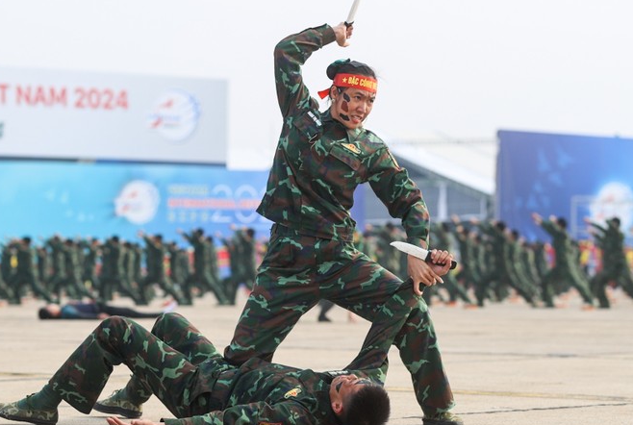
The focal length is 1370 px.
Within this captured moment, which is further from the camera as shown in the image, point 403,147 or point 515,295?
point 403,147

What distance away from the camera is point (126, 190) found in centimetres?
5281

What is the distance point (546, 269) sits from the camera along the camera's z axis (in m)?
37.7

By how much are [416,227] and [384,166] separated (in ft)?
1.14

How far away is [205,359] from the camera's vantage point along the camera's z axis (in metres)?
6.43

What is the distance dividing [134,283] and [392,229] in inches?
431

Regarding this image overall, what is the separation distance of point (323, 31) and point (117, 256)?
26.7 metres

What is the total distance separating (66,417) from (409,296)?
1.90 meters

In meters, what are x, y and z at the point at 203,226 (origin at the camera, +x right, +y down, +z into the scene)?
(-4.47, 0.55, 54.25)

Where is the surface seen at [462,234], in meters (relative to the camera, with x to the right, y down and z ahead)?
(3.44, 0.51, 32.31)

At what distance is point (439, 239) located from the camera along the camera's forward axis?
31.5 metres

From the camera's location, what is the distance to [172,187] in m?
53.8

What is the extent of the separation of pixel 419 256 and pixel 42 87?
154ft

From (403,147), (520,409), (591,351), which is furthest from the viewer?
(403,147)

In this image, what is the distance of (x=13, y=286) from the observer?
31553 mm

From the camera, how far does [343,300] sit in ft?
21.9

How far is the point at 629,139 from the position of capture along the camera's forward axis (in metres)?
49.2

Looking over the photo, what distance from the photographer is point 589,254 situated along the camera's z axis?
4583cm

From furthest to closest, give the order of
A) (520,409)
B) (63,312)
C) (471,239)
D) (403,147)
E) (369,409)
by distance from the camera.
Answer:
(403,147) → (471,239) → (63,312) → (520,409) → (369,409)

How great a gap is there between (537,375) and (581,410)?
9.14 ft

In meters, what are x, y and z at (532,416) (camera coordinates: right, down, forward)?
(1.12, 1.06, 7.05)

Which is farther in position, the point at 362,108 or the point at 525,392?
the point at 525,392
